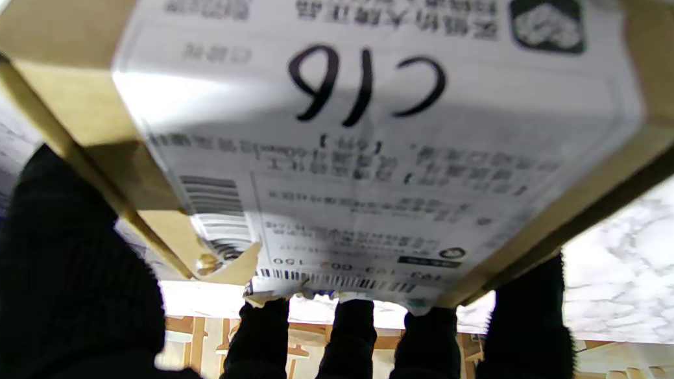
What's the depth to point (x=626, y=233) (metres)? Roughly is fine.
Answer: 0.15
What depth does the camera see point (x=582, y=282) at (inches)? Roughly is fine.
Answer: 8
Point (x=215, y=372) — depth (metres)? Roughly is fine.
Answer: 0.56
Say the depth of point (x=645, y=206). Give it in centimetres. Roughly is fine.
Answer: 13
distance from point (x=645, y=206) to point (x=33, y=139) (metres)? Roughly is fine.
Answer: 0.22
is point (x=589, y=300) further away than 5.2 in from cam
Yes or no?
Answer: yes
